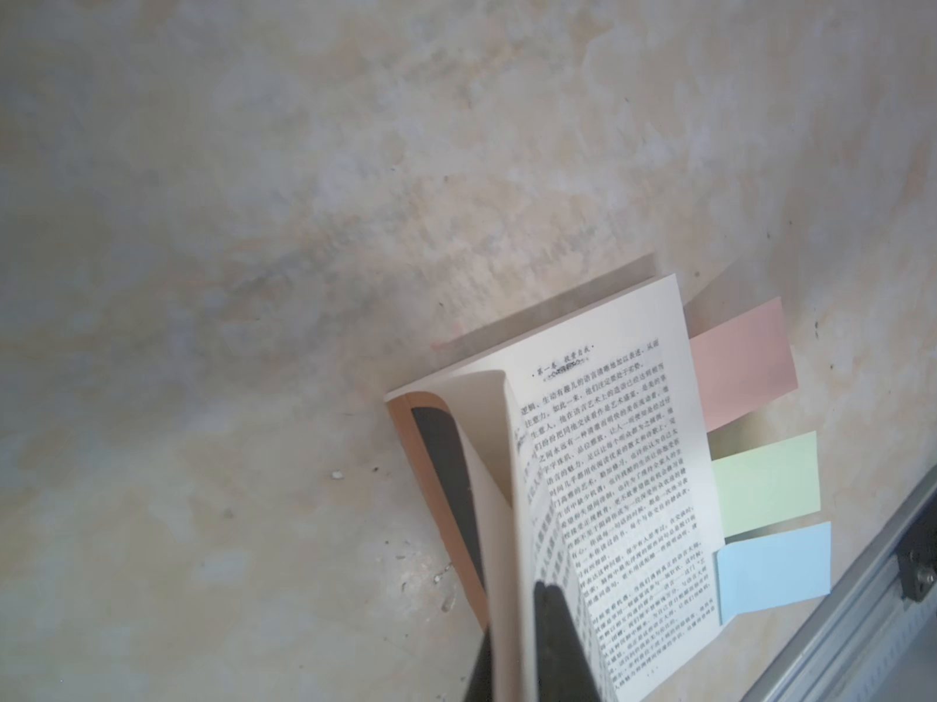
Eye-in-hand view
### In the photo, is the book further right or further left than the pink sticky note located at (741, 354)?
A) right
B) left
B

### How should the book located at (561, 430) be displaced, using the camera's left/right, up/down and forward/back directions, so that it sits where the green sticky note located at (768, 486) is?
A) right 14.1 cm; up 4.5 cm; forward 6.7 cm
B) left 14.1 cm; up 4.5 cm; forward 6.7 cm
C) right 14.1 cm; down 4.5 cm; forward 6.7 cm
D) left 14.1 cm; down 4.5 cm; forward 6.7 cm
C

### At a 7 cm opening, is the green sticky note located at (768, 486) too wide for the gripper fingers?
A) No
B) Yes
A

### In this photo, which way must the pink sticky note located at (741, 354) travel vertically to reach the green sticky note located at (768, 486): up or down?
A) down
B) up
A

